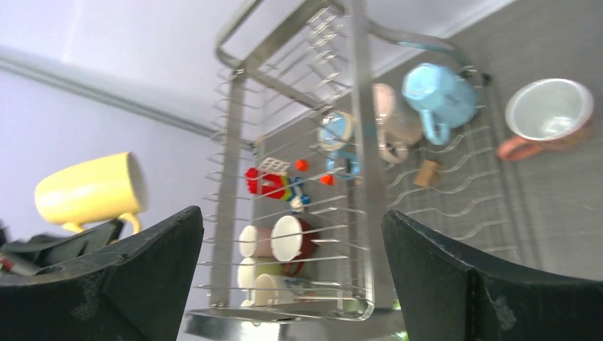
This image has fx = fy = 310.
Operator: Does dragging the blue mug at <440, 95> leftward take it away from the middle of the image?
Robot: No.
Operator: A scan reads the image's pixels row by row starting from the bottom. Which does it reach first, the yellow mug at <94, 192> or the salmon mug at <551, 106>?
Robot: The yellow mug.
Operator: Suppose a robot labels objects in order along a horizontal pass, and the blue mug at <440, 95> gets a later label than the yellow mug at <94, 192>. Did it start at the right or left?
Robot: Left.
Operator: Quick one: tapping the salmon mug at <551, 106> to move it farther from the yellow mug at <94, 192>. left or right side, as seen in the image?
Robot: Left.
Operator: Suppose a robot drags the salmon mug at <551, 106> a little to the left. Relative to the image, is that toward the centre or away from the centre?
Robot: Toward the centre.
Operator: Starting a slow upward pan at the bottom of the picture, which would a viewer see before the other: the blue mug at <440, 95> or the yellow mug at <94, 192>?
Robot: The yellow mug.
